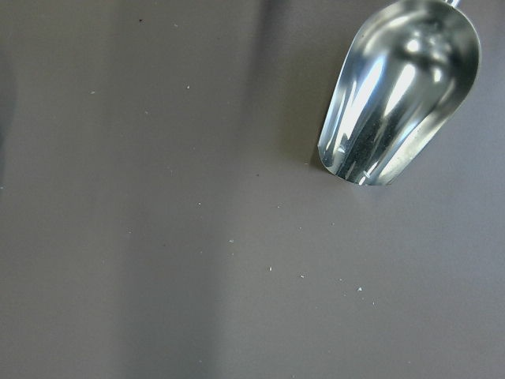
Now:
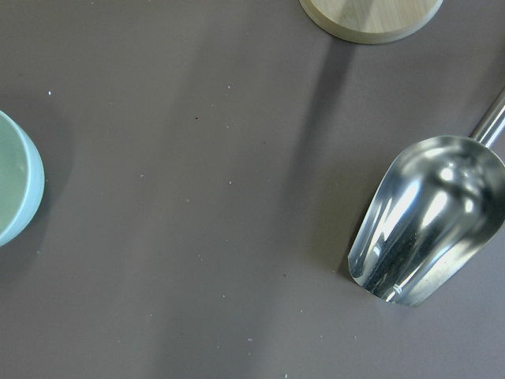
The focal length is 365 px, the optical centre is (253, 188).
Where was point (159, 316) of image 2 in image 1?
[139, 232]
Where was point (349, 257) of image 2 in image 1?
[319, 145]
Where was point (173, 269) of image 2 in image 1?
[145, 185]
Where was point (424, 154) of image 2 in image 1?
[388, 25]
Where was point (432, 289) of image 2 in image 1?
[403, 165]
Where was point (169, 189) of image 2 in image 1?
[125, 103]
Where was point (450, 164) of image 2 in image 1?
[416, 33]
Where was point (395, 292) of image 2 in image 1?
[365, 177]
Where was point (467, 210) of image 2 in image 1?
[436, 80]
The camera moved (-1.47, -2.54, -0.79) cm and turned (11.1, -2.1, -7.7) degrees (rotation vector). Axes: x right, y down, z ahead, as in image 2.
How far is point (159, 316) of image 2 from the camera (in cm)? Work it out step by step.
Match in image 1: (139, 232)
Lens distortion: small
Without the rotation = (139, 232) rotated by (-11.1, 2.1, 7.7) degrees = (140, 290)
Shift in y = 290 - 316 = -26 px
Pixels from centre = 290 - 188 = 102 px
Depth = (focal length * move down - pixels from centre * move ahead) / shift = (365 * (-2.54) - 102 * (-0.79)) / (-26) = (-927.1 - (-80.58)) / (-26) = -846.52 / (-26) = 32.6 cm
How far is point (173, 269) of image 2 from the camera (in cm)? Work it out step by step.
Match in image 1: (145, 185)
Lens distortion: small
Without the rotation = (145, 185) rotated by (-11.1, 2.1, 7.7) degrees = (155, 242)
Shift in y = 242 - 269 = -27 px
Pixels from centre = 242 - 188 = 54 px
Depth = (focal length * move down - pixels from centre * move ahead) / shift = (365 * (-2.54) - 54 * (-0.79)) / (-27) = (-927.1 - (-42.66)) / (-27) = -884.44 / (-27) = 32.8 cm
